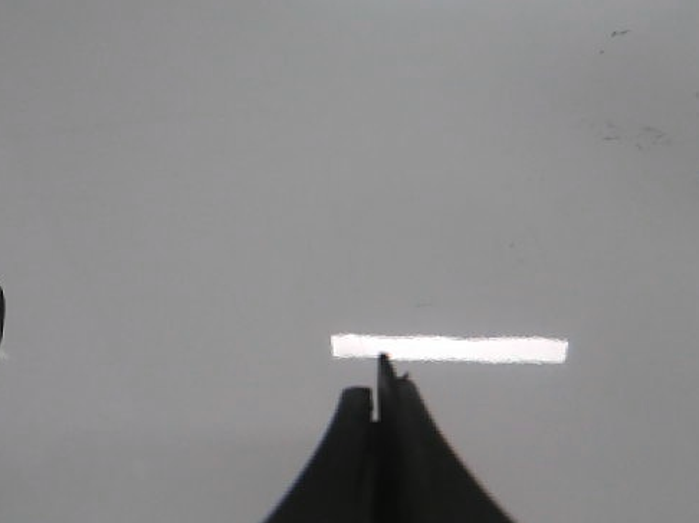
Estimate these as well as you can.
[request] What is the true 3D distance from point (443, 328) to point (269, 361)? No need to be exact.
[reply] 9 cm
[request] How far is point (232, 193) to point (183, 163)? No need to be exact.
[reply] 3 cm
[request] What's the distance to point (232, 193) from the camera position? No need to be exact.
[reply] 36 cm
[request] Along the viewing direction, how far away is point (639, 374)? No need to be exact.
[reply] 33 cm
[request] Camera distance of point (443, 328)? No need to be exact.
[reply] 34 cm
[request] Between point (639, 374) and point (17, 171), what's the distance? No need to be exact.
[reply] 33 cm
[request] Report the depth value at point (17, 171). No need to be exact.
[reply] 37 cm
